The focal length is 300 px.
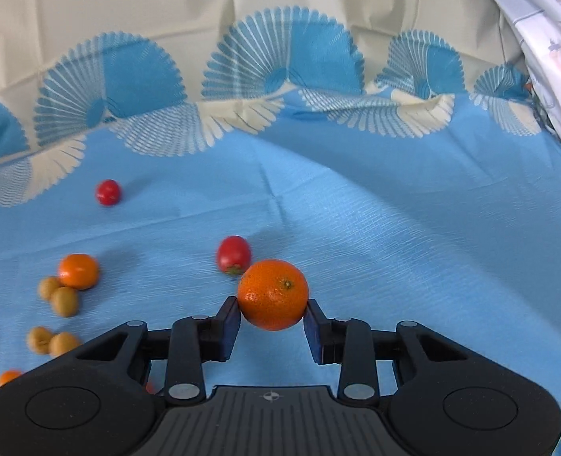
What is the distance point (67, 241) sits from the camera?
25.5 centimetres

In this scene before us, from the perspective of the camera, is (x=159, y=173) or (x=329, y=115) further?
(x=329, y=115)

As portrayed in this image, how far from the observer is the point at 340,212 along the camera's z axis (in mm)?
252

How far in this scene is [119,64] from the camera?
33.8 centimetres

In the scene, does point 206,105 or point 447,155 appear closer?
point 447,155

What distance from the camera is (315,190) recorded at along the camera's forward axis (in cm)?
26.9

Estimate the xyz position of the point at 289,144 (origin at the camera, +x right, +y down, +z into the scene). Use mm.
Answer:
(10, -96, 335)

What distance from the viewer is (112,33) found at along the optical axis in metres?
0.31

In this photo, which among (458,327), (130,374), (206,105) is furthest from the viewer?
(206,105)

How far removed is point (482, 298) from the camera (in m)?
0.18

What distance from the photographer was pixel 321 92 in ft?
1.31

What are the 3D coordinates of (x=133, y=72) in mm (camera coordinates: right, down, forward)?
(-212, -228, 353)

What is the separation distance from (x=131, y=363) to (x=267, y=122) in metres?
0.35

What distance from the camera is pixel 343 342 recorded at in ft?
0.28

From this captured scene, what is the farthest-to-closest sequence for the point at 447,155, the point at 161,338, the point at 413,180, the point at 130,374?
the point at 447,155, the point at 413,180, the point at 161,338, the point at 130,374

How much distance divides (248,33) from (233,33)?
0.88 inches

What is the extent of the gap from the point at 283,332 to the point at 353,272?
0.07m

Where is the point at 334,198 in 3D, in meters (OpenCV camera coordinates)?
(0.047, -0.026, 0.257)

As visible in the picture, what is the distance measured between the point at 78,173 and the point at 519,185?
59.3 centimetres

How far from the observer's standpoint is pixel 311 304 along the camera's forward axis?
12.0 cm

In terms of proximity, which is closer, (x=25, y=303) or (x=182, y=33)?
(x=25, y=303)

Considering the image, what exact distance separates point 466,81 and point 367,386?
2.165 ft

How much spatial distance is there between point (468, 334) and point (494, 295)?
3.5 centimetres
